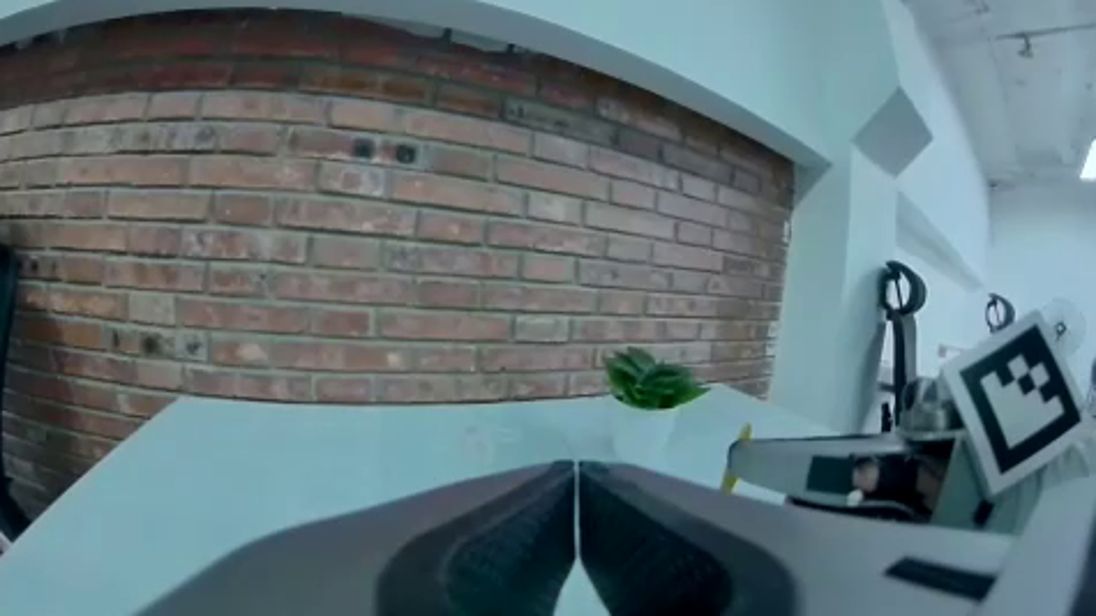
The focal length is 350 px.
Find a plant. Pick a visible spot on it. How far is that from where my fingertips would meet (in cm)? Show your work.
Where the fingertips would meet: at (603, 451), depth: about 11.0 cm
Plant: at (640, 381), depth: about 48.0 cm
Forward = object depth - fingertip depth = 48.0 - 11.0 = 37.0 cm
Right of the fingertips: about 7.7 cm
Down from the fingertips: about 7.5 cm
Total distance = sqrt(forward^2 + right^2 + down^2) = sqrt(37.0^2 + 7.7^2 + 7.5^2) = 38.5 cm
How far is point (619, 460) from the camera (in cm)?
49.2
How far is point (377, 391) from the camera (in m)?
0.547
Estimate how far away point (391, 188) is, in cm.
52.9
